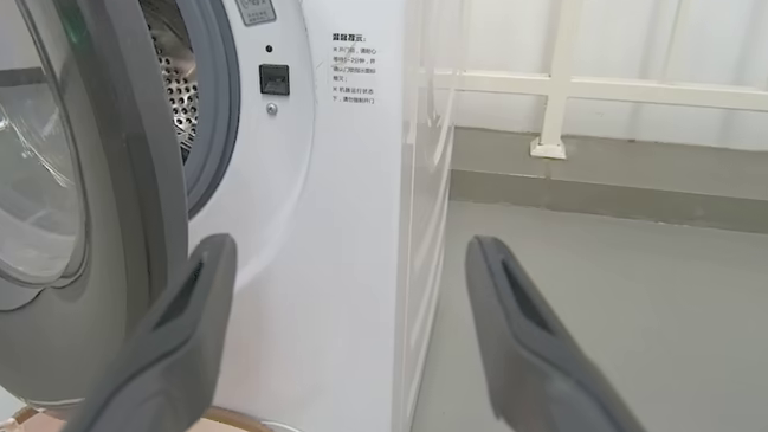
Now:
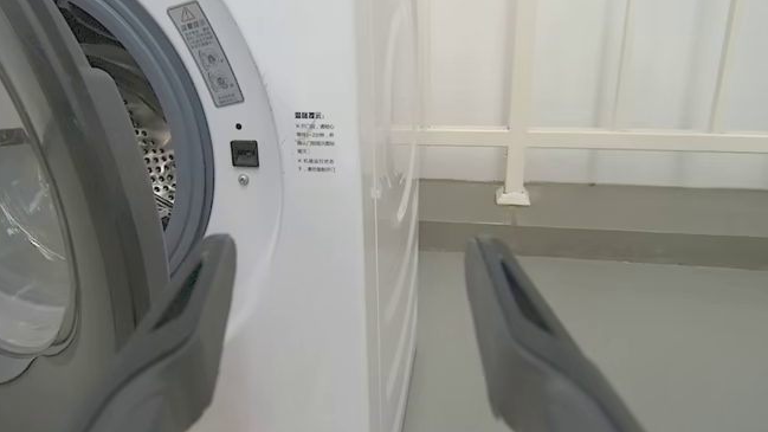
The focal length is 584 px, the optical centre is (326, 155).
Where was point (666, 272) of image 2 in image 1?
[704, 235]
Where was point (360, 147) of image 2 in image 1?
[404, 77]
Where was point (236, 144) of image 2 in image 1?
[265, 69]
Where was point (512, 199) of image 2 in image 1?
[548, 151]
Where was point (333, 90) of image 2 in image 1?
[377, 12]
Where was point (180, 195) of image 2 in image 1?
[202, 126]
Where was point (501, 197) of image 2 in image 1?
[535, 148]
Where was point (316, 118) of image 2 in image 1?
[356, 41]
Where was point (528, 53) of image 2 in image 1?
out of view
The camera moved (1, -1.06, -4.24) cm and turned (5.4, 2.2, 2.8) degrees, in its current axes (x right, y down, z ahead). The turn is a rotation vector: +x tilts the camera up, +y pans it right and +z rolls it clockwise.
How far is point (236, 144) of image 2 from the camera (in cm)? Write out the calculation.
Match in image 1: (265, 69)
Lens distortion: small
Without the rotation = (265, 69) rotated by (-5.4, -2.2, -2.8) degrees = (240, 128)
Parallax in y = 128 − 144 = -16 px
Pixels from centre = 128 − 155 = -27 px
Depth = (focal length × move down − pixels from centre × move ahead) ÷ parallax = (584 × (-1.06) − (-27) × (-4.24)) ÷ (-16) = (-619.04 − 114.48) ÷ (-16) = -733.52 ÷ (-16) = 45.8 cm
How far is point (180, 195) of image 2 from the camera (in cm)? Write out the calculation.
Match in image 1: (202, 126)
Lens distortion: small
Without the rotation = (202, 126) rotated by (-5.4, -2.2, -2.8) degrees = (178, 188)
Parallax in y = 188 − 195 = -7 px, too small to triangulate
Estimated depth ≈ 48.3 cm
